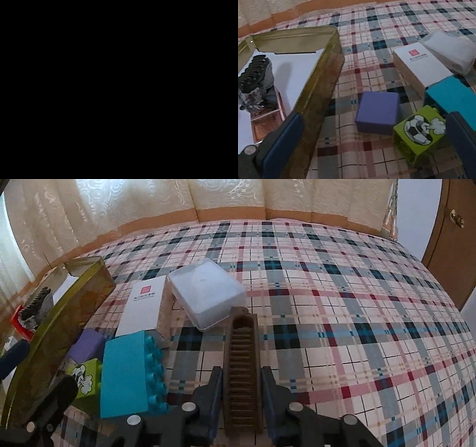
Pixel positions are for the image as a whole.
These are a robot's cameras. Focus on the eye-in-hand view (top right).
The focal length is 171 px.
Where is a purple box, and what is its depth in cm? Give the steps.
Position in the image: (378, 112)
Edge pixels: (357, 110), (397, 114)
Size in pixels = √((397 - 357)² + (114 - 110)²) = 40 px
True size ≈ 3.7 cm
Distance = focal length × true size / size in pixels = 171 × 3.7 / 40 = 15.8 cm
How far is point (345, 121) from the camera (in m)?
0.17
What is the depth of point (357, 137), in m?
0.15
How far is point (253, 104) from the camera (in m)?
0.14
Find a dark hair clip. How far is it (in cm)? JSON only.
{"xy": [252, 77], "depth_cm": 14.0}
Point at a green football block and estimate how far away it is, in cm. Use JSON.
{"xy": [420, 132], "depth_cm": 12.0}
